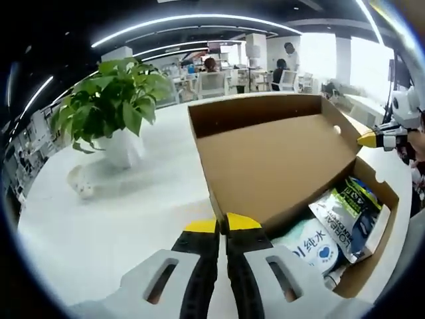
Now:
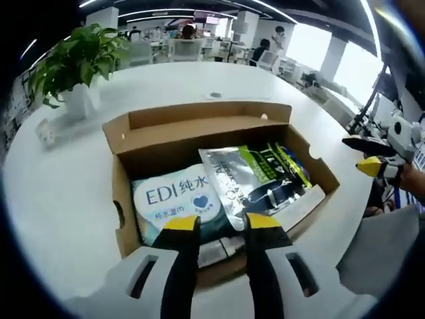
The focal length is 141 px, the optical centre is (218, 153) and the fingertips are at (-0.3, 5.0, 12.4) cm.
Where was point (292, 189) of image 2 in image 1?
[370, 214]
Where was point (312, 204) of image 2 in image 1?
[384, 222]
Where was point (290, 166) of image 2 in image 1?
[364, 195]
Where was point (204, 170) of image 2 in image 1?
[320, 224]
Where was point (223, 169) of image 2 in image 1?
[332, 218]
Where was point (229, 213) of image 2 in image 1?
[345, 253]
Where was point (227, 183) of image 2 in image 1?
[338, 229]
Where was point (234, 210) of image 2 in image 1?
[347, 249]
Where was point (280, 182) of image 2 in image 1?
[363, 212]
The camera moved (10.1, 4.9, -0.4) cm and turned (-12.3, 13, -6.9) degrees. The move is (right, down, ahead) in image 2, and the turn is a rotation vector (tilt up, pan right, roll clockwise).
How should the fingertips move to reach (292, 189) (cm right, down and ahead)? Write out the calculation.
Match in image 1: (370, 214)
Lens distortion: too large to triangulate
Depth by eye ≈ 18.2 cm
Right of the camera ≈ 10.9 cm
Down from the camera ≈ 5.2 cm
From the fingertips = (right, down, depth) − fingertips = (10.9, 5.2, 18.2) − (-0.3, 5.0, 12.4) = (11.2, 0.2, 5.8) cm
Between the fingers? no
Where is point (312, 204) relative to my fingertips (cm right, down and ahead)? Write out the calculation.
Match in image 1: (384, 222)
Lens distortion: too large to triangulate
Depth by eye ≈ 16.0 cm
Right of the camera ≈ 13.5 cm
Down from the camera ≈ 7.3 cm
From the fingertips = (right, down, depth) − fingertips = (13.5, 7.3, 16.0) − (-0.3, 5.0, 12.4) = (13.8, 2.3, 3.6) cm
Between the fingers? no
